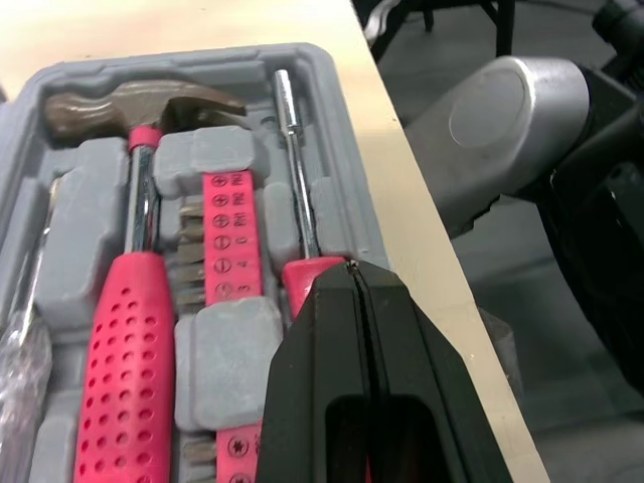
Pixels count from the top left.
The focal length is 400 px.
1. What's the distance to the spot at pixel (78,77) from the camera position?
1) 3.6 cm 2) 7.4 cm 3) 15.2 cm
3) 15.2 cm
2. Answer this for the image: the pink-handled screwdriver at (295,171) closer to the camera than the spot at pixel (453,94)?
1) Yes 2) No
1) Yes
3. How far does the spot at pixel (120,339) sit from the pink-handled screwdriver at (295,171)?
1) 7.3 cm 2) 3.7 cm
1) 7.3 cm
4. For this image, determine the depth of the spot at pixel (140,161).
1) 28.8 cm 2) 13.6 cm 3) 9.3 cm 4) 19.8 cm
2) 13.6 cm
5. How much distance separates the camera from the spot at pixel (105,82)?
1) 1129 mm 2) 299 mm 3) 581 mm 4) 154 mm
4) 154 mm
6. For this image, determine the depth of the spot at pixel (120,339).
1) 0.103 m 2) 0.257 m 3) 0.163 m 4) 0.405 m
1) 0.103 m
